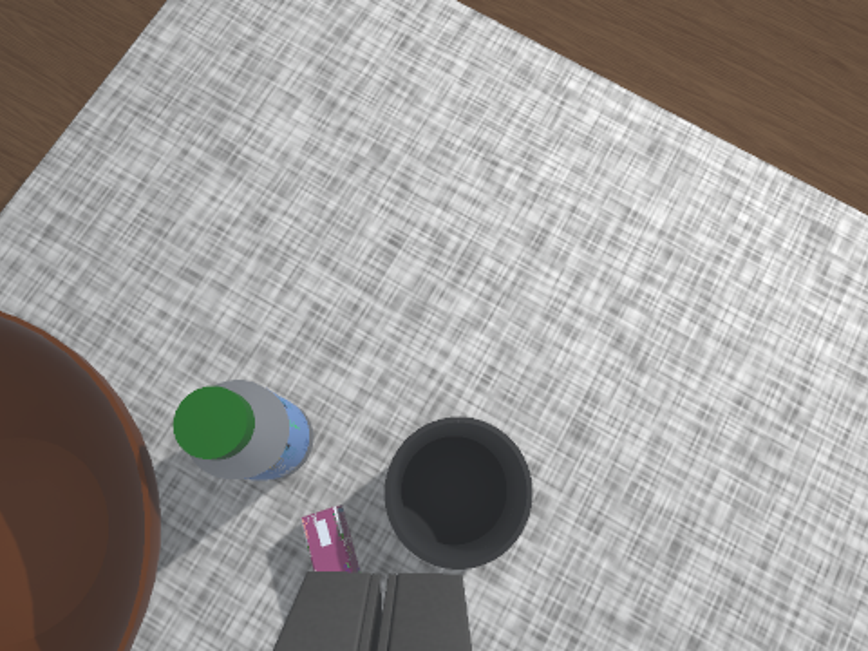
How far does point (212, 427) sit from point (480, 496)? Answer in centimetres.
16.8 centimetres
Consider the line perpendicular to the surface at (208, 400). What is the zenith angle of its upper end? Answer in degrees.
0 deg
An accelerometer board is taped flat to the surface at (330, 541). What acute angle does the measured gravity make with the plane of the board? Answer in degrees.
90 deg
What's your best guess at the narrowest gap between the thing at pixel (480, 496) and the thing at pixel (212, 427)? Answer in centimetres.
5.0 centimetres
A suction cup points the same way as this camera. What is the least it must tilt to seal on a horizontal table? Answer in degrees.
13 deg
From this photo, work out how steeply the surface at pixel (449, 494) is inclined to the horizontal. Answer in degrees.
0 deg
